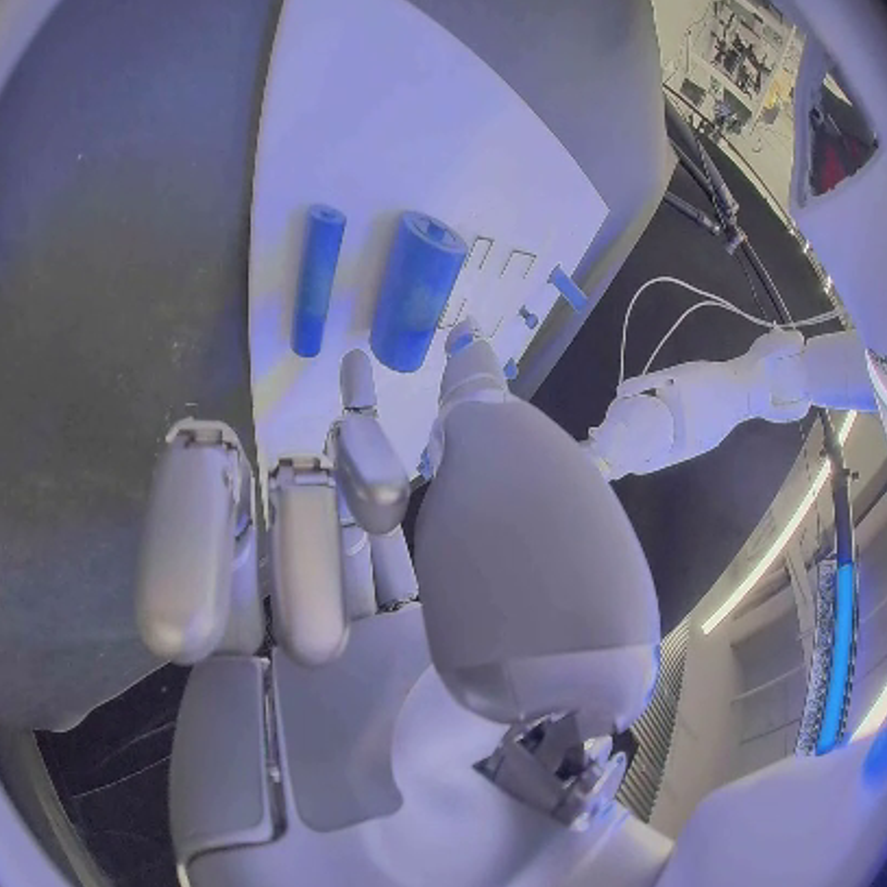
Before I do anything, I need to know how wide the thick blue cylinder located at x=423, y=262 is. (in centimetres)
3.1 cm.
